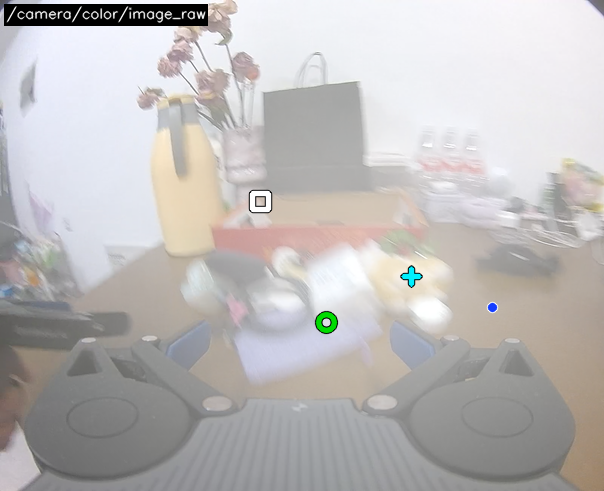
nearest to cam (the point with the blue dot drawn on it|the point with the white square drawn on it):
the point with the blue dot drawn on it
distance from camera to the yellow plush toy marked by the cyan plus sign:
28.4cm
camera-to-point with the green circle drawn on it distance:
27.3cm
